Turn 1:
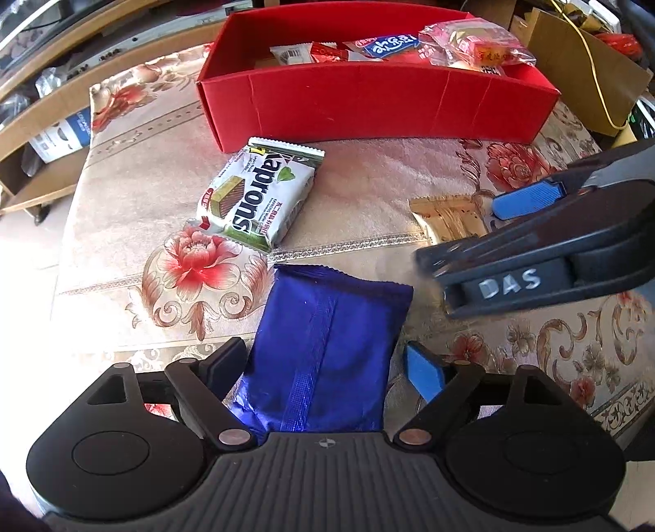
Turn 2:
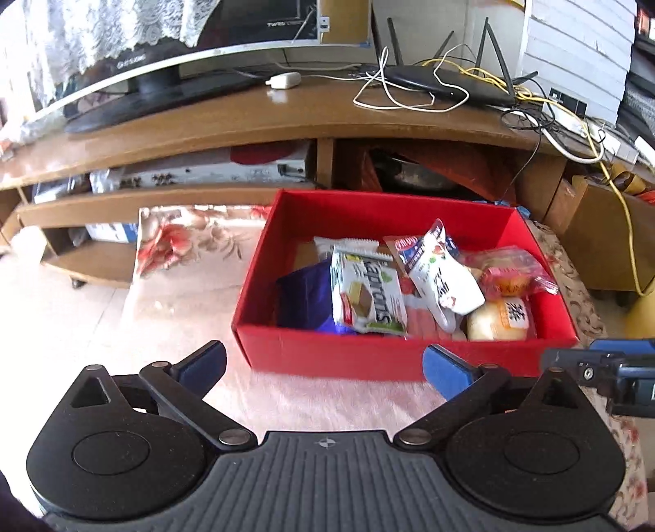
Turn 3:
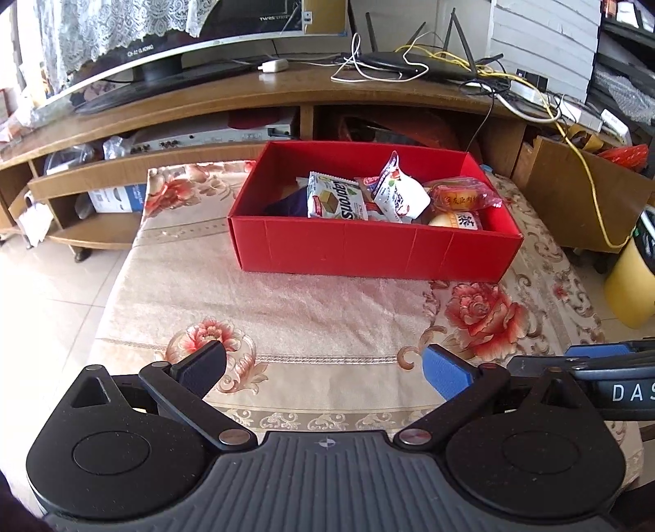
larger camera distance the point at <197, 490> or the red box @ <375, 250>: red box @ <375, 250>
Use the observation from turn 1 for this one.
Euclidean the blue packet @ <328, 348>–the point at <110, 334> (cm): 13.9
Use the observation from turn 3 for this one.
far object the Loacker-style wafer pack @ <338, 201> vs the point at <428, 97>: point at <428, 97>
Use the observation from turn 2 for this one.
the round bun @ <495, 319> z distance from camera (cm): 23.4
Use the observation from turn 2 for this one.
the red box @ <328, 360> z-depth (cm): 22.2
